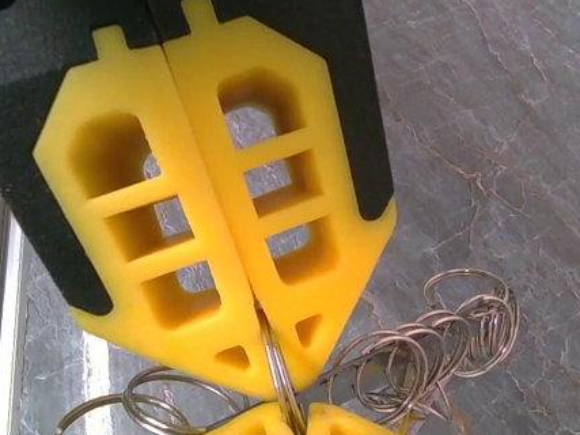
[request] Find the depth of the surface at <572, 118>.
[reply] 30.4 centimeters.
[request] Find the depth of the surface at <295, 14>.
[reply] 7.1 centimeters.
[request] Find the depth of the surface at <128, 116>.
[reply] 7.2 centimeters.
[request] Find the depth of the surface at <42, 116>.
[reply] 6.9 centimeters.
